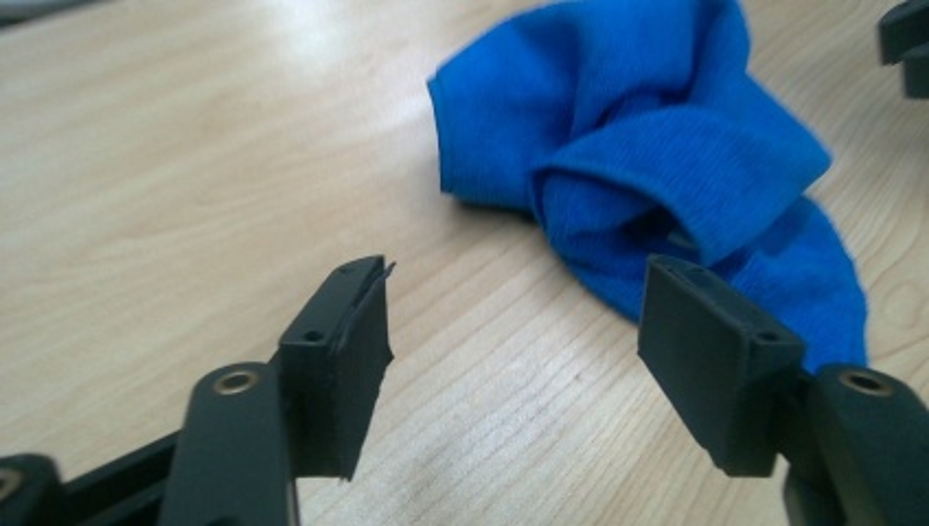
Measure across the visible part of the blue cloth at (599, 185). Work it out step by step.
Real span ≈ 13.8 cm
Endpoints: (441, 185), (807, 185)
Apparent span = 807 − 441 = 366 px
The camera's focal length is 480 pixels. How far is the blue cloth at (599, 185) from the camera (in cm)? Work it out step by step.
Depth = focal length × real span ÷ apparent span = 480 × 13.8 ÷ 366 = 18.1 cm
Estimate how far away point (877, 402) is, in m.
0.060
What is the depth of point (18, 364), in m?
0.166
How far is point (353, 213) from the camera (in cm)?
20.8
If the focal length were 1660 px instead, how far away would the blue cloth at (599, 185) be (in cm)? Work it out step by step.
Depth = focal length × real span ÷ apparent span = 1660 × 13.8 ÷ 366 = 62.6 cm
